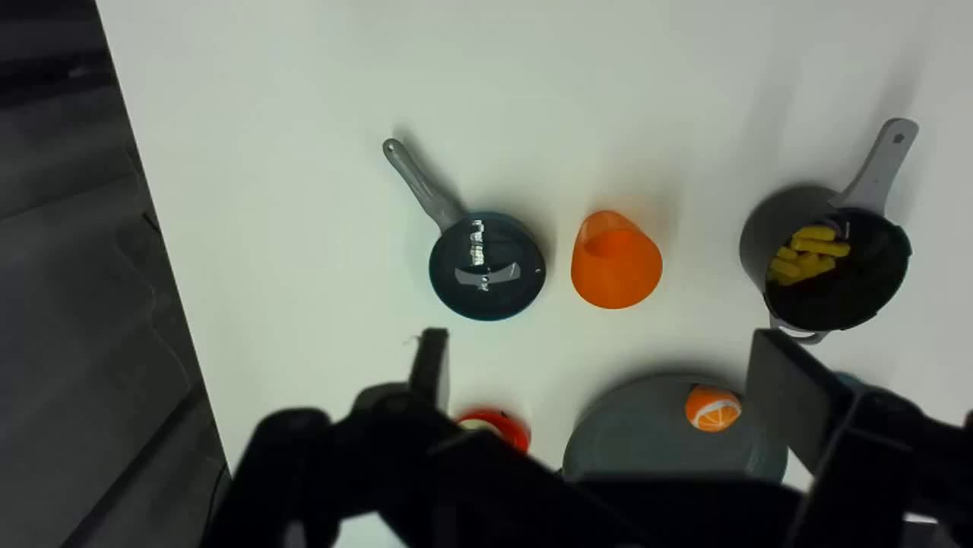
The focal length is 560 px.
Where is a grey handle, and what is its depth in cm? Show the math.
Position in the image: (437, 202)
Edge pixels: (386, 140), (455, 223)
Size in the image = sqrt((455 - 386)^2 + (223 - 140)^2) = 108 px
True size ≈ 9.9 cm
Distance from the camera = focal length * true size / size in the image = 560 * 9.9 / 108 = 51.3 cm
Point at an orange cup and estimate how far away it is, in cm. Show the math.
Position in the image: (616, 261)
Edge pixels: (579, 231), (645, 296)
Size in the image = sqrt((645 - 579)^2 + (296 - 231)^2) = 93 px
True size ≈ 8.5 cm
Distance from the camera = focal length * true size / size in the image = 560 * 8.5 / 93 = 51.2 cm
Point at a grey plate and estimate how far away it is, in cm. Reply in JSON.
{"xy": [633, 436], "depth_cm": 67.1}
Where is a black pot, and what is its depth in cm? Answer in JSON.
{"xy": [829, 303], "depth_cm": 51.8}
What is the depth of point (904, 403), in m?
0.114
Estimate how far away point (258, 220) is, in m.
0.576
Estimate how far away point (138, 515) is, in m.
1.368
